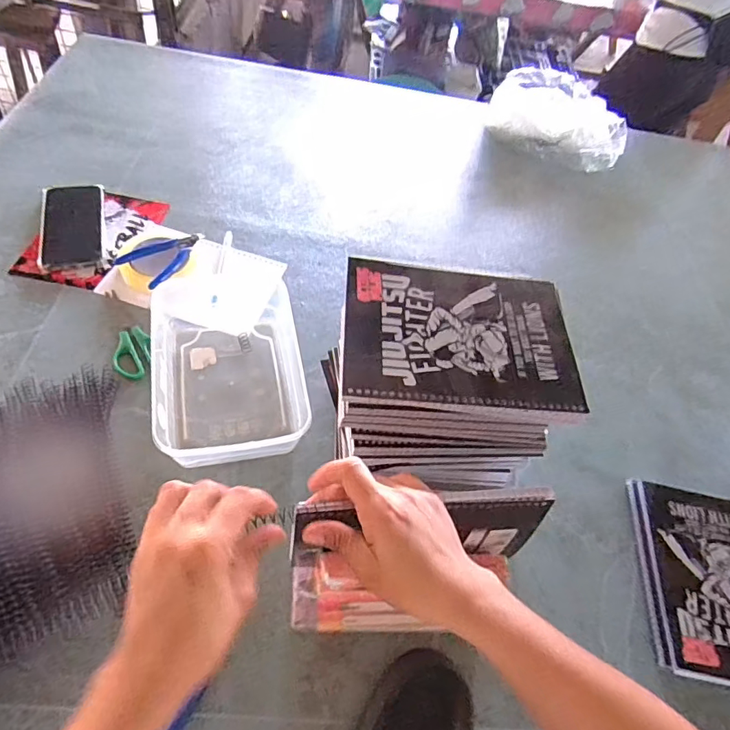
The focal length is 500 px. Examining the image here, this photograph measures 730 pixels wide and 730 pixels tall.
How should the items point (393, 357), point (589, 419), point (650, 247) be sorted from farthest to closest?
point (650, 247) → point (589, 419) → point (393, 357)

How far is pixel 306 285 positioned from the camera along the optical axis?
71.9 cm

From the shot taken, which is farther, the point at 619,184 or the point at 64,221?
the point at 619,184

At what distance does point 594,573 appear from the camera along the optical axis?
0.534m

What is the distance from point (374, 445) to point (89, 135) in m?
0.785

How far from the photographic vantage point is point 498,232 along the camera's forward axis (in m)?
0.865

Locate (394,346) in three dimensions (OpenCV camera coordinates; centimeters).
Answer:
(2.4, -1.5, 40.5)

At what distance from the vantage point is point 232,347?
0.629m

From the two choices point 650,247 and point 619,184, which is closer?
point 650,247

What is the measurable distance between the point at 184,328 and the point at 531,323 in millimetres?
428

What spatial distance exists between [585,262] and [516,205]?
0.654ft

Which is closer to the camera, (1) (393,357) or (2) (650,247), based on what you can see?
(1) (393,357)

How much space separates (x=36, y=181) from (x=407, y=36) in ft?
6.683

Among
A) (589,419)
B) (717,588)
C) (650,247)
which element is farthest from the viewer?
(650,247)

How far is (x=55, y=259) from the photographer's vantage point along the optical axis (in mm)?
679

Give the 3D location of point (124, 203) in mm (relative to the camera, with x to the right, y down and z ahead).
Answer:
(-373, -250, 767)

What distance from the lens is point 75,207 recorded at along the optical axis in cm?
72.9

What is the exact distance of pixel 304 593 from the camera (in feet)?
1.511

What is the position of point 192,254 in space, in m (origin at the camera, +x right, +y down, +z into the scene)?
(-0.246, -0.157, 0.707)

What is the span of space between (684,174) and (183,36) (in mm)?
1945

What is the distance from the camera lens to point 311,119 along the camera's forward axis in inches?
40.69

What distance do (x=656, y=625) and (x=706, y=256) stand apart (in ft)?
2.139

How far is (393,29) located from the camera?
7.466ft
